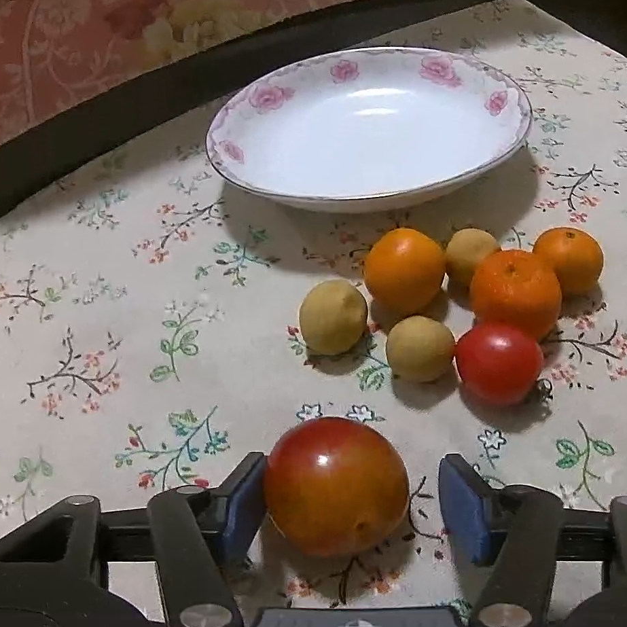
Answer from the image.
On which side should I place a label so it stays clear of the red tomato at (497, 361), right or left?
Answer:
left
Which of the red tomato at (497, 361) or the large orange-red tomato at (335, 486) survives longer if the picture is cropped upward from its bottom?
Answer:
the red tomato
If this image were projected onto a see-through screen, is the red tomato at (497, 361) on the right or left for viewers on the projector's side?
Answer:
right
